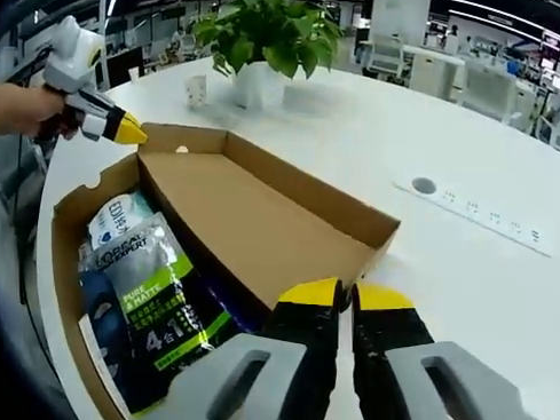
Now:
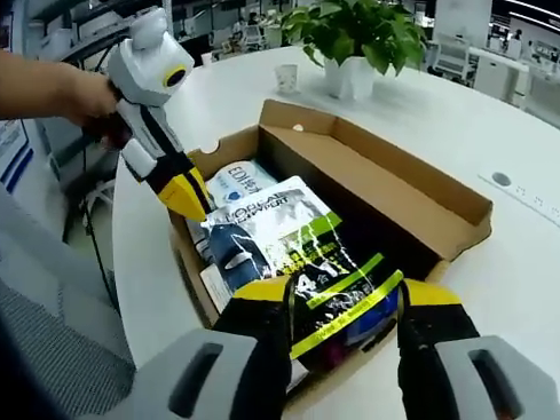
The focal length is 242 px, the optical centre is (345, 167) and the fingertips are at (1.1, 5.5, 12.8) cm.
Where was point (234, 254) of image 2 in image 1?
[99, 304]
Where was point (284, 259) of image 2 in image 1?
[137, 312]
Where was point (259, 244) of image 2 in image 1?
[118, 294]
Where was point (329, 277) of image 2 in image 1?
[175, 336]
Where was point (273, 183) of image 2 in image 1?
[141, 221]
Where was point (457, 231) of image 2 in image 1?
[350, 259]
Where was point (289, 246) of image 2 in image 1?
[142, 297]
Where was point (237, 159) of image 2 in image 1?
[120, 192]
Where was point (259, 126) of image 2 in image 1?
[137, 154]
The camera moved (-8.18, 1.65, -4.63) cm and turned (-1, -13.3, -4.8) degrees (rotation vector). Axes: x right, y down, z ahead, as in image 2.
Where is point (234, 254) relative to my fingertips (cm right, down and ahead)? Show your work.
Same point in image 1: (99, 304)
Lens distortion: too large to triangulate
Depth ≈ 17.7 cm
Right of the camera ≈ -9.2 cm
Down from the camera ≈ 7.3 cm
From the fingertips = (right, down, depth) - fingertips = (-9.2, 7.3, 17.7) - (1.1, 5.5, 12.8) = (-10.3, 1.8, 4.9) cm
Between the fingers? no
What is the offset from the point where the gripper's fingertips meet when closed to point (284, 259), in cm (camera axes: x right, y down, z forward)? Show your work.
Same point in image 1: (137, 312)
Lens distortion: too large to triangulate
Depth ≈ 18.0 cm
Right of the camera ≈ -4.9 cm
Down from the camera ≈ 7.4 cm
From the fingertips = (right, down, depth) - fingertips = (-4.9, 7.4, 18.0) - (1.1, 5.5, 12.8) = (-6.0, 1.9, 5.2) cm
Between the fingers? no
